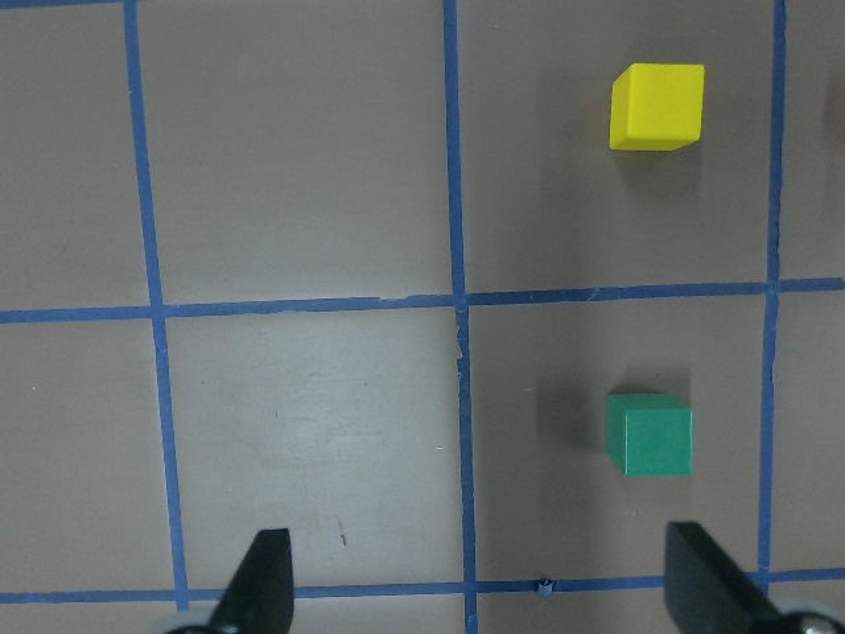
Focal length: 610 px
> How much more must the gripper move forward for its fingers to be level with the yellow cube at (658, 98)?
That'd be 27.2 cm.
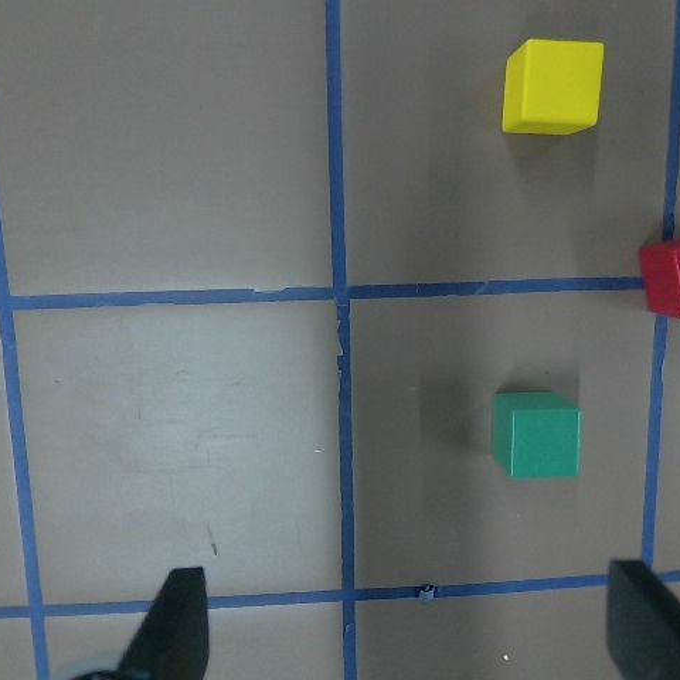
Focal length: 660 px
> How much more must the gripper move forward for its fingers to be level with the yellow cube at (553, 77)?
That'd be 27.7 cm.
